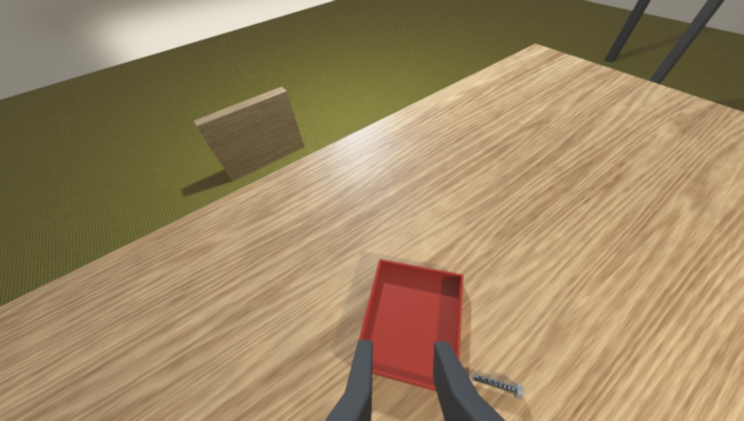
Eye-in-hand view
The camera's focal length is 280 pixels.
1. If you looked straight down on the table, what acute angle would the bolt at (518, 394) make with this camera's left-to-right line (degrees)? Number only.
17
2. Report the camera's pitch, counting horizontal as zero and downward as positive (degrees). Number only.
52
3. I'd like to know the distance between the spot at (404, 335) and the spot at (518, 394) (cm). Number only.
13.7
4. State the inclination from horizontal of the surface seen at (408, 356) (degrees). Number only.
0
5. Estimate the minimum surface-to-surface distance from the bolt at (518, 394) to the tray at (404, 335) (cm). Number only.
1.7
